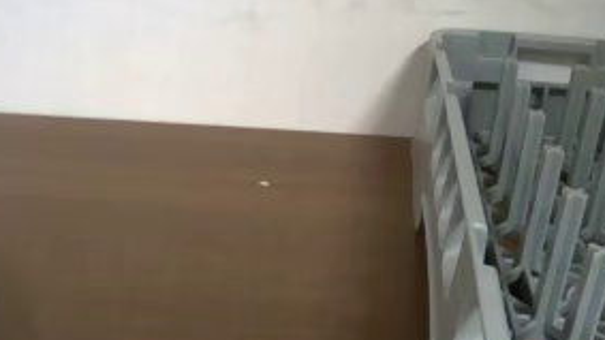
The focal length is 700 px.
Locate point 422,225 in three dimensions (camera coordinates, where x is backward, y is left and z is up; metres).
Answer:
(-0.473, -0.083, -0.038)

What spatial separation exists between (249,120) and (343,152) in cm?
9.6

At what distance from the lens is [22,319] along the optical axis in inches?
15.23

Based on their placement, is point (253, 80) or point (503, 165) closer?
point (503, 165)

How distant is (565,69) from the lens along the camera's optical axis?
1.900 feet

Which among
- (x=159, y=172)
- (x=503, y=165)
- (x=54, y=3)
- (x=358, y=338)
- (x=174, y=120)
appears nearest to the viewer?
(x=358, y=338)

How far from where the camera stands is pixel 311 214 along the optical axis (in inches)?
19.53

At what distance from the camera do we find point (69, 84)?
627 millimetres

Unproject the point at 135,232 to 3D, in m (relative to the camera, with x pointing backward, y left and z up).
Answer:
(-0.470, 0.111, -0.042)

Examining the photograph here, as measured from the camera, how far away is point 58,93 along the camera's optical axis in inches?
24.87

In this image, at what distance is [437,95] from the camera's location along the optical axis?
44.7 centimetres

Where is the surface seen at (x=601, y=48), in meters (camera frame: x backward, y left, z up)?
(-0.567, -0.249, 0.101)

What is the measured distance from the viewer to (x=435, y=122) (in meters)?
0.440

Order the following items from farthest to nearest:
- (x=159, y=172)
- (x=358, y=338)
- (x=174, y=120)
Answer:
(x=174, y=120), (x=159, y=172), (x=358, y=338)

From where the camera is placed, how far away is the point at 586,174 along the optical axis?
562mm

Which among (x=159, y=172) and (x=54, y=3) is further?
(x=54, y=3)

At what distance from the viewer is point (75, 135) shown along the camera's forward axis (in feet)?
1.991

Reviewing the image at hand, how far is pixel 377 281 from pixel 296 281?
5.0cm

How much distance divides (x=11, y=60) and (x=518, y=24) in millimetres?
435

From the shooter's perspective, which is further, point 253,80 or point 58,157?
point 253,80

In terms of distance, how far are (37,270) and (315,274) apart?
0.170 m

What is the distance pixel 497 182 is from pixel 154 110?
31.1 centimetres

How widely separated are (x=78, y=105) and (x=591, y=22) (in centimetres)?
45.0
